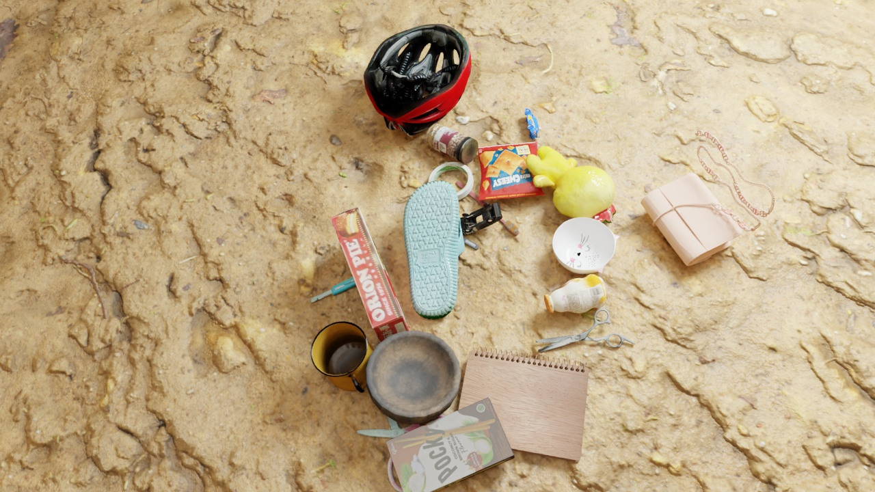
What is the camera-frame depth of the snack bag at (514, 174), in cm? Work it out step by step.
Opposite edges: (478, 192), (543, 192)
Real span across the view: about 13.4 cm
Span in the image = 543 - 478 = 65 px
Focal length: about 630 px
Distance = focal length * real span / span in the image = 630 * 13.4 / 65 = 129.9 cm
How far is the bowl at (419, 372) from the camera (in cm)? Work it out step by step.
Opposite edges: (366, 377), (461, 377)
Real span across the view: about 16.4 cm
Span in the image = 461 - 366 = 95 px
Distance = focal length * real span / span in the image = 630 * 16.4 / 95 = 108.8 cm
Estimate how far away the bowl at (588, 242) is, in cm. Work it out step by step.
Opposite edges: (552, 245), (615, 245)
Real span across the view: about 12.1 cm
Span in the image = 615 - 552 = 63 px
Distance = focal length * real span / span in the image = 630 * 12.1 / 63 = 121.0 cm
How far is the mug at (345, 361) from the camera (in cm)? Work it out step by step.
Opposite edges: (341, 321), (341, 389)
Real span across the view: about 12.1 cm
Span in the image = 389 - 321 = 68 px
Distance = focal length * real span / span in the image = 630 * 12.1 / 68 = 112.1 cm
